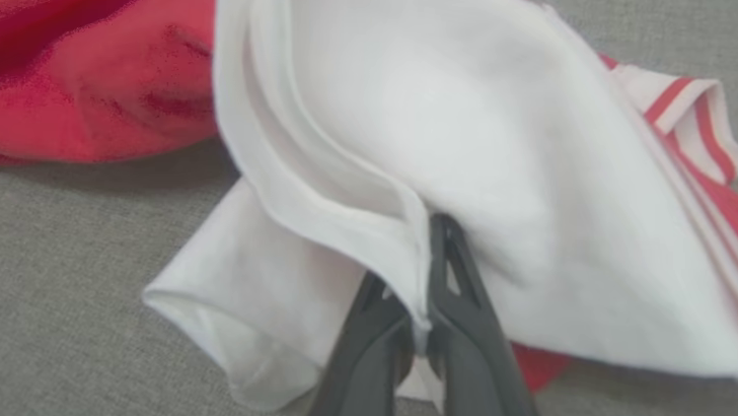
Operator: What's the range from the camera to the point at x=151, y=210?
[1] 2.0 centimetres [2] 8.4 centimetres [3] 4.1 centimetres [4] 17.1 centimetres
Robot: 4
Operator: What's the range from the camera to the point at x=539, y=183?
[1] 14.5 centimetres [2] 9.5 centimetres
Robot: 2
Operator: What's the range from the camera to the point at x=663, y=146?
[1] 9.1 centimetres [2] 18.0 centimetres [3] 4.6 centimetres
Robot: 1
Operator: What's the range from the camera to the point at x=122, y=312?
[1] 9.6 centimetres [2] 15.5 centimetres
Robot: 2
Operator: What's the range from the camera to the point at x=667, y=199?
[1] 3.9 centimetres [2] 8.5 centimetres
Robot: 2
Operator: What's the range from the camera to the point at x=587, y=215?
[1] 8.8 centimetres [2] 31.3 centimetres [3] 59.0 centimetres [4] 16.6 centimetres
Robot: 1
